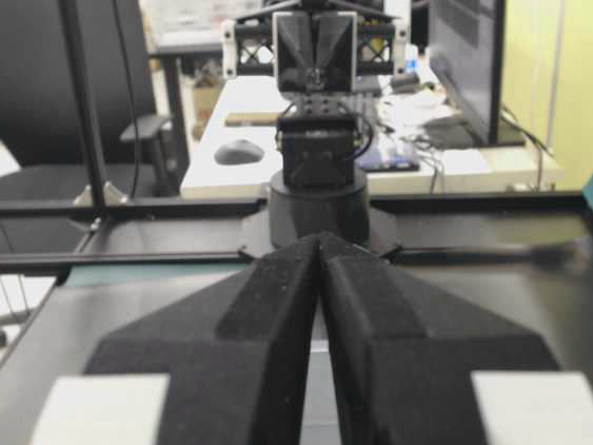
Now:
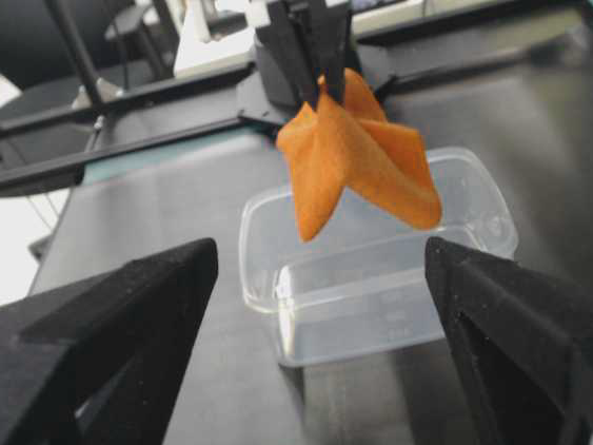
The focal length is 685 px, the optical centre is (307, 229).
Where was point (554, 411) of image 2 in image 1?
on the gripper
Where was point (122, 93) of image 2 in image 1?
[127, 200]
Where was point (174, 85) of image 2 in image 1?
[180, 204]
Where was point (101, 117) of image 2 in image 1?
[99, 219]
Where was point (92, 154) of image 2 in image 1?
[83, 257]
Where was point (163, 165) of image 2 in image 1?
[152, 284]
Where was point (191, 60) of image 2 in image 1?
[200, 180]
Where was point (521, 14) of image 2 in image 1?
[529, 211]
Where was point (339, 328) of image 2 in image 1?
out of view
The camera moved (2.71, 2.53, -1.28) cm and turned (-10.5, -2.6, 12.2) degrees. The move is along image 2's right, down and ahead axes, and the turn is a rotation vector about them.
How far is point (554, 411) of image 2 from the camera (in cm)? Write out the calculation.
In image 1: it moves with the camera, so can't triangulate
Estimated depth ≈ 11.6 cm
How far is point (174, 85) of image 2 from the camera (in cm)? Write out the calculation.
In image 1: (180, 204)
Lens distortion: small
With the camera's turn undone = (180, 204) rotated by (10.5, 2.6, -12.2) degrees = (194, 102)
Parallax in x = 194 - 174 = 20 px
Pixels from centre = 194 - 307 = -113 px
Depth = (focal length * move right - pixels from centre * move ahead) / parallax = (685 * 2.71 - (-113) * (-1.28)) / 20 = (1856.35 - 144.64) / 20 = 1711.71 / 20 = 85.6 cm
